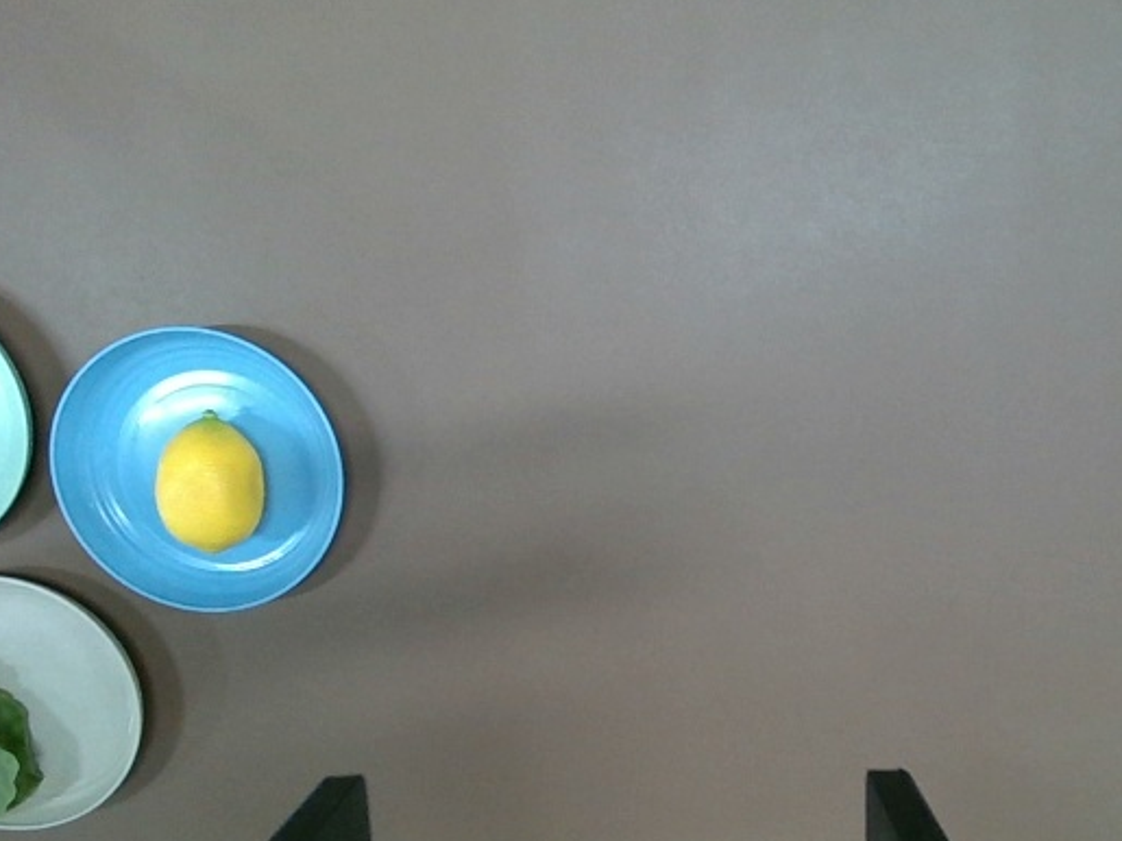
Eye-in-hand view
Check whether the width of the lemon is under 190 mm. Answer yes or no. yes
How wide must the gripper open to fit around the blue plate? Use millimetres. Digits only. 195
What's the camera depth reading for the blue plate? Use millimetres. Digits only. 570
